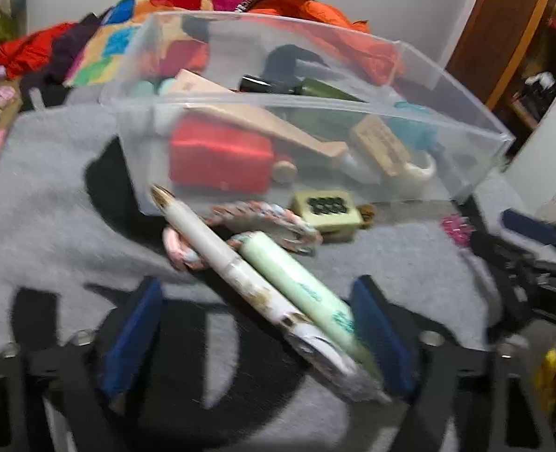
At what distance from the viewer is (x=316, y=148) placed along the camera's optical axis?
0.130 meters

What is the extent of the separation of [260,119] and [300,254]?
72 millimetres

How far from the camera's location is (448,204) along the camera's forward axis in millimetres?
208

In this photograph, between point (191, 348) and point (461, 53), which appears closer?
point (191, 348)

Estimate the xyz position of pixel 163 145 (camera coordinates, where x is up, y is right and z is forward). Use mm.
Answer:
(33, -47, 109)

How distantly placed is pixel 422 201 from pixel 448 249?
0.145 feet

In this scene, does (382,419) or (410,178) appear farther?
(410,178)

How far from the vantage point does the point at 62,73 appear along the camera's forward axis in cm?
52.4

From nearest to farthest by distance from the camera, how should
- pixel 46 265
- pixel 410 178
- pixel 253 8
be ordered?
pixel 46 265
pixel 410 178
pixel 253 8

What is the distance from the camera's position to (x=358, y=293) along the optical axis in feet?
0.359

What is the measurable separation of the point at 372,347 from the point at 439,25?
2.536 metres

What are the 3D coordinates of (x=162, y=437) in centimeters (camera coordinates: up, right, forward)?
(-8.3, -4.2, 8.1)

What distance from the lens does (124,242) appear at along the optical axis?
0.422 ft

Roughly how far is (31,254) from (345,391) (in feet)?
0.555

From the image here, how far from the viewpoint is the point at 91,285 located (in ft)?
0.368

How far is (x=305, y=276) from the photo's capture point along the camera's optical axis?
12.4cm

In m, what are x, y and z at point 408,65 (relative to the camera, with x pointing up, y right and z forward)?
(0.164, 0.140, 0.243)

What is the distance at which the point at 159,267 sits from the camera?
12.6 cm

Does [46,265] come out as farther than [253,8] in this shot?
No

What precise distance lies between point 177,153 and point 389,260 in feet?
0.421

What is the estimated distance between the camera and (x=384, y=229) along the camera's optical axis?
17.3 centimetres

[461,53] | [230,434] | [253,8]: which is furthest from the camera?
[461,53]

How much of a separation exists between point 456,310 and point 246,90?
202 millimetres
